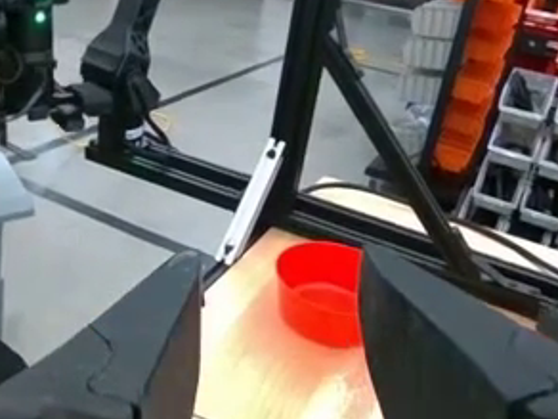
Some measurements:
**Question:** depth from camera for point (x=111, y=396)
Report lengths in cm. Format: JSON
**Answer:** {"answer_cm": 5.8}

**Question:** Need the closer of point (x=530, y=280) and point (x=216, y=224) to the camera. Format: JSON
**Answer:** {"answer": "point (x=530, y=280)"}

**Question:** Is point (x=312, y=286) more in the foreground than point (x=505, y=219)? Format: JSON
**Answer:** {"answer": true}

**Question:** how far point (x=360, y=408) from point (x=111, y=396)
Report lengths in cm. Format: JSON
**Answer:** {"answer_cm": 49.6}

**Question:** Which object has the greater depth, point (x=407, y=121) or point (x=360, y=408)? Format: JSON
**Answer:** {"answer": "point (x=407, y=121)"}

